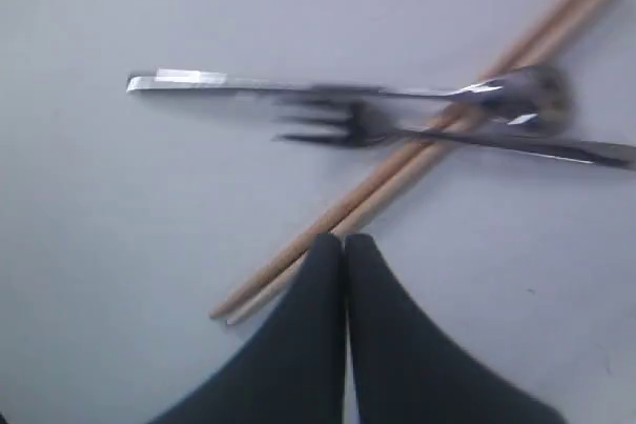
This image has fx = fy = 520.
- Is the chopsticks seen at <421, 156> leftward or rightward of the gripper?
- Right.
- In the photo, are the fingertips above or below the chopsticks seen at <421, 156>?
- Below.
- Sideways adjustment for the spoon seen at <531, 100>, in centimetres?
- Right by 9.0 centimetres.
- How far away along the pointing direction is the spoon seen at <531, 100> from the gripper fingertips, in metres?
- Around 0.125 metres.
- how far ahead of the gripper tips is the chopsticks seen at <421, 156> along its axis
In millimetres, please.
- Around 125 millimetres.
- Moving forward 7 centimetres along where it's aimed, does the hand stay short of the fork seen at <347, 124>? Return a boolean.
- True
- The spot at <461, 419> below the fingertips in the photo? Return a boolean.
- True.
